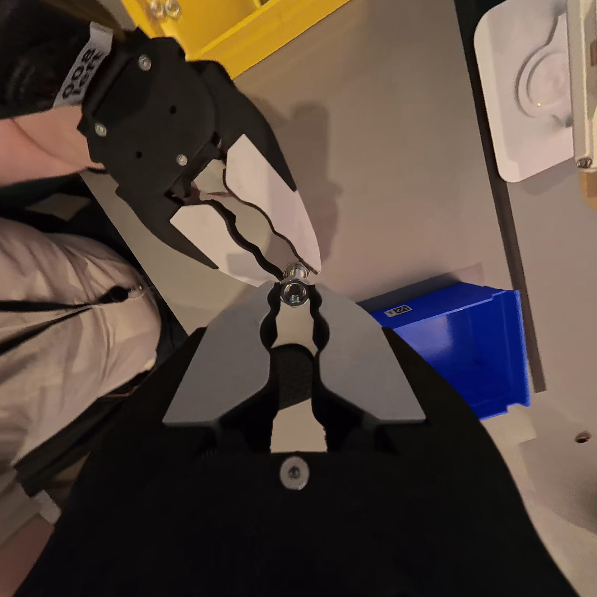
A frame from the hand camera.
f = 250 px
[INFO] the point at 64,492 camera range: 1.46 m
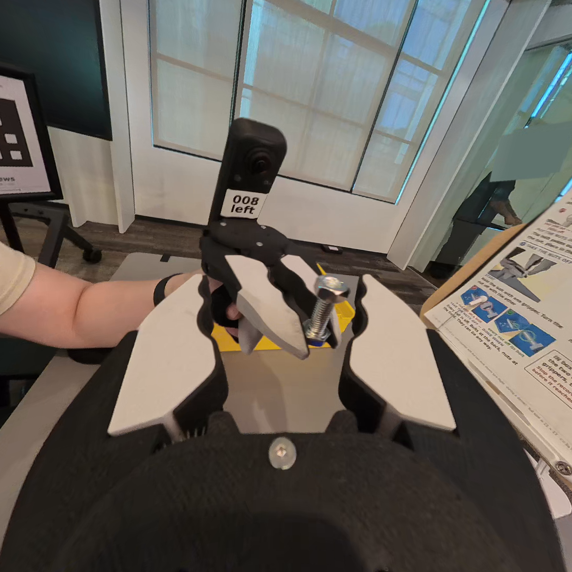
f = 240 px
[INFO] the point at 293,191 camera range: 2.85 m
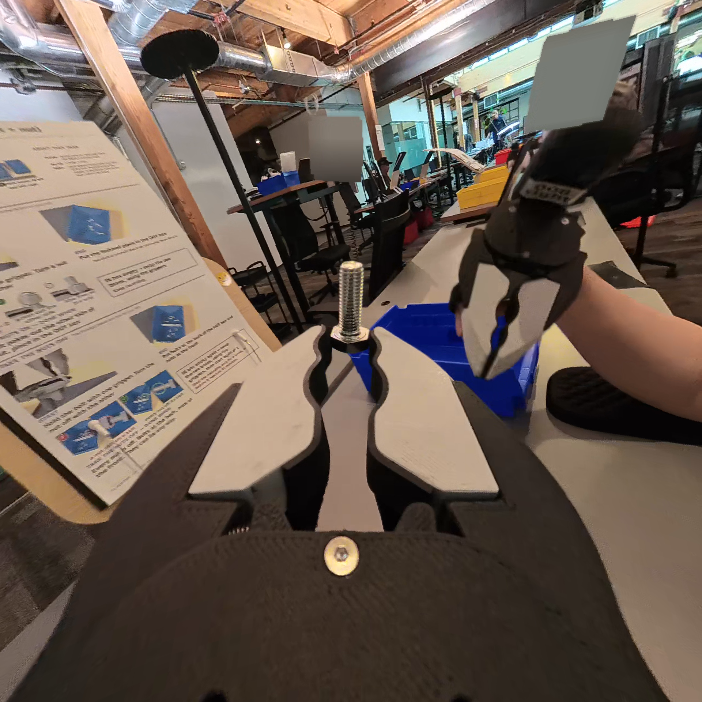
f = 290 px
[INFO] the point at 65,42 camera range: 2.14 m
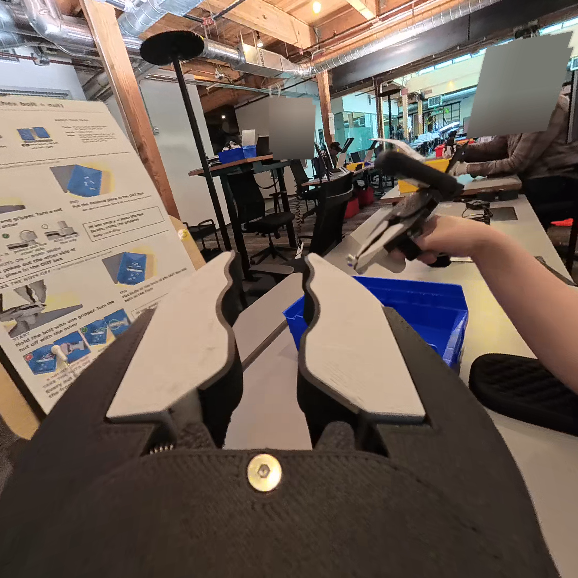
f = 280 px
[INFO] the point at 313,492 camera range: 0.05 m
